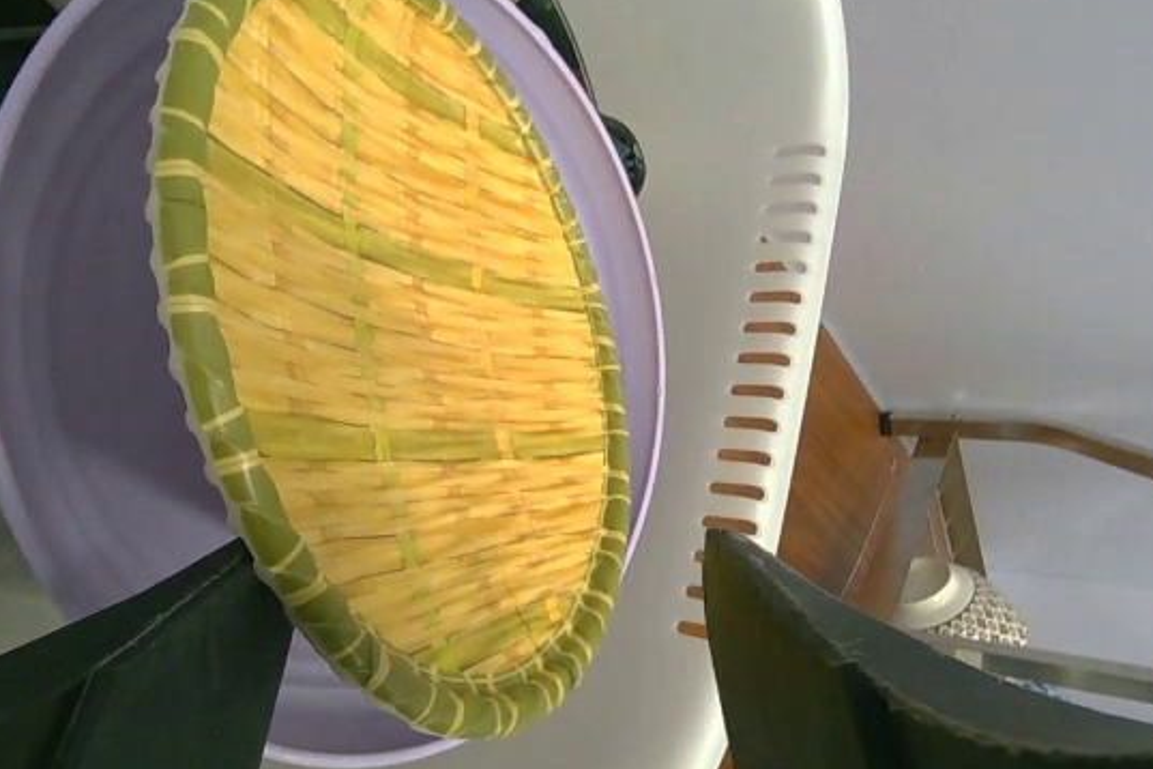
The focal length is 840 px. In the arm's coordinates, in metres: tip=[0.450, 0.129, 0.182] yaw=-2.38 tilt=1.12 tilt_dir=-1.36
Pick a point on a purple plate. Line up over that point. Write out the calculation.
Purple plate: at (110, 499)
Going straight down, the gripper lands at: (339, 521)
Offset right in the picture: about -0.043 m
Offset up in the picture: about 0.007 m
Picture right, in the arm's axes = (cos(yaw), sin(yaw)) = (cos(-2.38), sin(-2.38)) = (-0.724, -0.690)
Picture up, in the arm's axes = (-sin(yaw), cos(yaw)) = (0.690, -0.724)
Move = offset right * picture right + offset up * picture up = -0.043 * (-0.724, -0.690) + 0.007 * (0.690, -0.724) = (0.036, 0.025) m
Target = tip + move = (0.450, 0.129) + (0.036, 0.025) = (0.486, 0.154) m
Length of the move = sqrt(0.036^2 + 0.025^2) = 0.044 m
Lined up before the move (within 0.02 m)? 0.044 >= 0.02, so no
